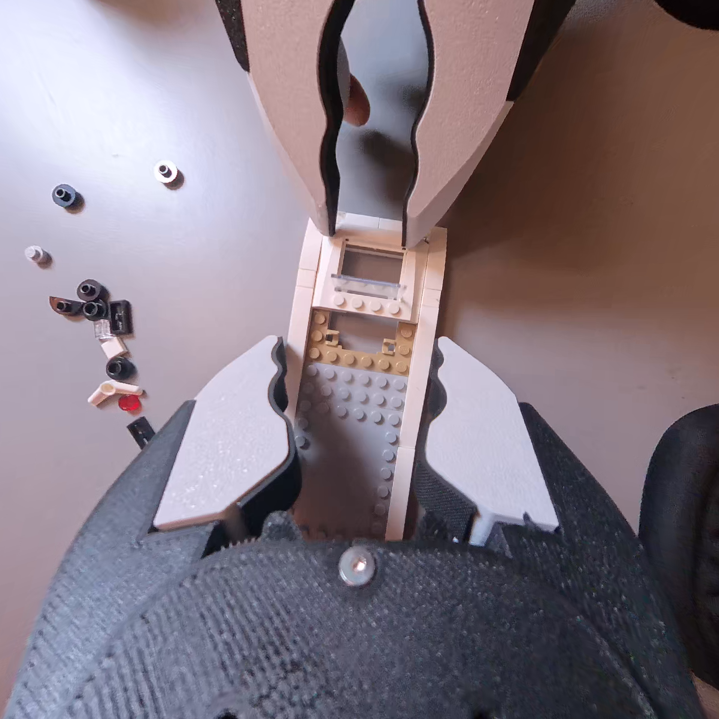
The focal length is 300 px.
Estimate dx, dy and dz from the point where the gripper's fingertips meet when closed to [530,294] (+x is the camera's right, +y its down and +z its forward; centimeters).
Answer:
(8.4, -2.3, 0.3)

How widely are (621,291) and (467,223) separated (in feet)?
0.268

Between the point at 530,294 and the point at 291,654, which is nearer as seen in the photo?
the point at 291,654

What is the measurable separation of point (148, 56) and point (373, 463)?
0.228m

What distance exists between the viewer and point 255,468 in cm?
7.0

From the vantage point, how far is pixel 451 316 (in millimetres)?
147

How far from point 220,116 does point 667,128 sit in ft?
0.726

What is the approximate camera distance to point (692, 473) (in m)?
0.130

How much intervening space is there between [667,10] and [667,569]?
0.267 meters

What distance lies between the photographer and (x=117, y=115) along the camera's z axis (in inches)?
5.88

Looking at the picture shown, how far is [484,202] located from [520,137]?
1.48 inches

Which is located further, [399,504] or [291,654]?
[399,504]

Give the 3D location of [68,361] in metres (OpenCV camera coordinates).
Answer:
(-0.140, 0.001, 0.145)

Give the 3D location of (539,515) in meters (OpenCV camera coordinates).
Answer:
(0.037, 0.032, 0.061)

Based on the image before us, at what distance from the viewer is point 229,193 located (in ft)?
0.487

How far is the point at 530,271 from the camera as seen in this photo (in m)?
0.147

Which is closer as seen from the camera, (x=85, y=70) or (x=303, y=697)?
(x=303, y=697)

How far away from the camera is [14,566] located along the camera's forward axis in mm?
140

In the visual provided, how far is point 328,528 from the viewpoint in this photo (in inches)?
5.39

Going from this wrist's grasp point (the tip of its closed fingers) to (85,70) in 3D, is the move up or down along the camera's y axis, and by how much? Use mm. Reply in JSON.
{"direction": "up", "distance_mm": 134}

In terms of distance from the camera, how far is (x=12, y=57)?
0.150 m

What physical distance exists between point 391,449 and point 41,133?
0.229 metres

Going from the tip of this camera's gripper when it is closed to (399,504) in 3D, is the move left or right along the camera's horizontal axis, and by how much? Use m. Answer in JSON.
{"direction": "right", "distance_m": 0.018}

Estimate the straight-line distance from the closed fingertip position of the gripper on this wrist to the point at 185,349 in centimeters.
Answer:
8.3

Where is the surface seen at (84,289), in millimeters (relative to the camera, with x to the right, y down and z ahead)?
(-130, -33, 142)
